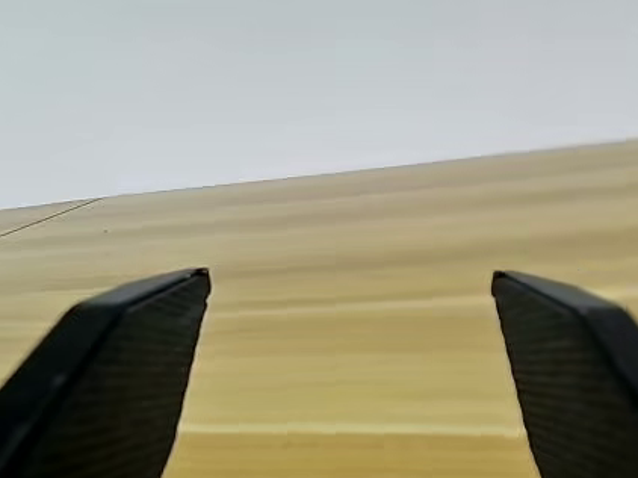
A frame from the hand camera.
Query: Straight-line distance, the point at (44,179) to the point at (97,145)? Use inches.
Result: I'd say 3.9 in.
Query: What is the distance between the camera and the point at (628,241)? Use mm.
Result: That's 326 mm.
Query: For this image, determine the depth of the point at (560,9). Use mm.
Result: The camera is 470 mm from the point at (560,9).
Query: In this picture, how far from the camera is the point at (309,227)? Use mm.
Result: That's 461 mm.
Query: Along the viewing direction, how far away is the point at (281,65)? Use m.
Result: It's about 0.538 m away.
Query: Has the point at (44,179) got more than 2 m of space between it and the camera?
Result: No.
